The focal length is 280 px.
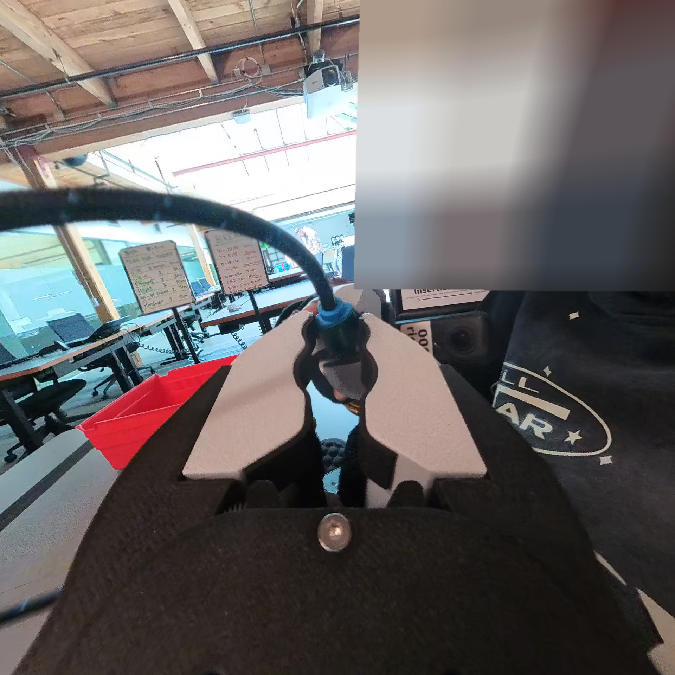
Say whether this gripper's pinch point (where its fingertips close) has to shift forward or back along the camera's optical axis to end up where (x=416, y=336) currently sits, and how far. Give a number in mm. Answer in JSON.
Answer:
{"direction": "forward", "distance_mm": 111}

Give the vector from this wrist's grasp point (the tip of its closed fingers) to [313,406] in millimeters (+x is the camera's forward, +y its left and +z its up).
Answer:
(408, 46, -145)

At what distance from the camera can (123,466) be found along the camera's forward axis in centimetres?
49.6

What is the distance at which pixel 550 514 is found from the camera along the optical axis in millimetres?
55

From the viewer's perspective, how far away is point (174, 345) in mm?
4030

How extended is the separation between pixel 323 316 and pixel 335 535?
0.082m

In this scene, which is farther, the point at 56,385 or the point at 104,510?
the point at 56,385

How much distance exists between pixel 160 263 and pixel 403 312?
1.341m

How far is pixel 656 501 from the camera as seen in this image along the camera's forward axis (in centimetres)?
14.2

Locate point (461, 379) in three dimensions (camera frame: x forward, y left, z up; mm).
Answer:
(88, -38, -13)

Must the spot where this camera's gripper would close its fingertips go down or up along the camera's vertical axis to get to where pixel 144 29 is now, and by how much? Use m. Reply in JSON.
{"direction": "up", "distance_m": 3.032}

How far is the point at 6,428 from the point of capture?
3109 millimetres

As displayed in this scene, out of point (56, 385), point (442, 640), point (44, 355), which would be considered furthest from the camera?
point (56, 385)

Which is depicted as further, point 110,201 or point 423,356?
point 423,356

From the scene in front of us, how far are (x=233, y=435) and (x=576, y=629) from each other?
69 millimetres

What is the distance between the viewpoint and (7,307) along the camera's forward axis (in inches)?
159.84

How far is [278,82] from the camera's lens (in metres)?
3.497

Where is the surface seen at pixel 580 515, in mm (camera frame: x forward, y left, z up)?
(167, -143, -105)

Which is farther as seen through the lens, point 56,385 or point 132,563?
point 56,385

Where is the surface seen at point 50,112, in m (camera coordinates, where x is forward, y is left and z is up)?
(3.363, 3.405, 2.670)

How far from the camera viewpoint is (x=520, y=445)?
6.8 cm

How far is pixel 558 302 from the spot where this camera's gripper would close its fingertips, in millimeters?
202

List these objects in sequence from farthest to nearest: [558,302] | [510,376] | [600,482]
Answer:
[510,376]
[558,302]
[600,482]

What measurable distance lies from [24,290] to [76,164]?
2112 mm

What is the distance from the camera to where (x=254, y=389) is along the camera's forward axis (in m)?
0.084

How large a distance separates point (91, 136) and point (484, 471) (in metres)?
5.178

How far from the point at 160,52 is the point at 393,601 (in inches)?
189.14
